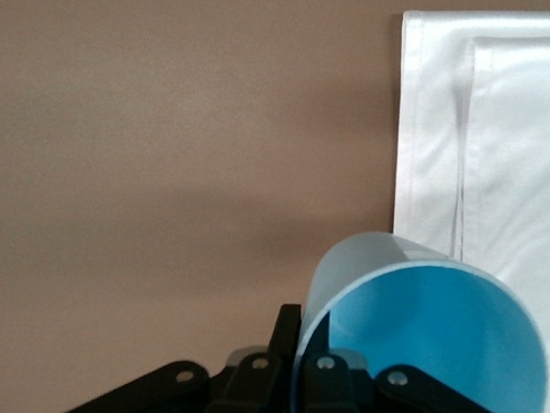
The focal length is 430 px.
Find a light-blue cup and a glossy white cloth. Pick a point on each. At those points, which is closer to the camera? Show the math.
Light-blue cup: pixel (402, 303), depth ≈ 20.7 cm
Glossy white cloth: pixel (541, 174), depth ≈ 28.6 cm
Compare the depths: 20.7 < 28.6
Answer: light-blue cup
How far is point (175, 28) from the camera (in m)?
0.267
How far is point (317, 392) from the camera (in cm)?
10.3
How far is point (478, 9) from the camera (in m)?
0.269
